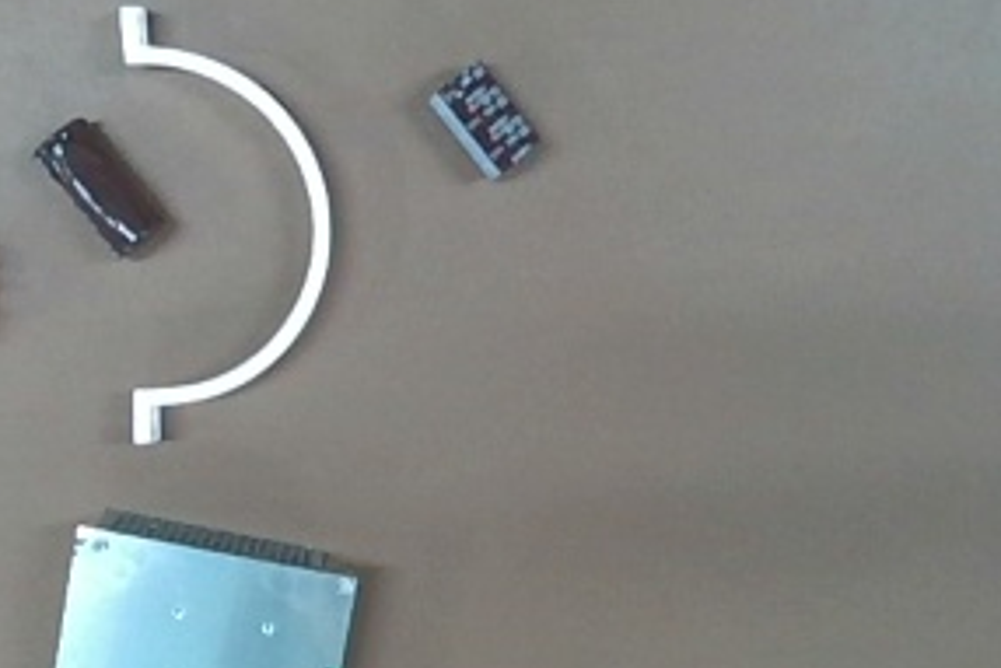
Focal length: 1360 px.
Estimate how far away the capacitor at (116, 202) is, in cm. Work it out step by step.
True size ≈ 6.4 cm
Opposite edges: (59, 131), (149, 243)
Size in the image = √((149 - 59)² + (243 - 131)²) = 144 px
Distance = focal length × true size / size in the image = 1360 × 6.4 / 144 = 60.4 cm
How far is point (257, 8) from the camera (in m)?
0.620
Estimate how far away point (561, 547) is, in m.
0.655
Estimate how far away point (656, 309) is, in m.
0.637
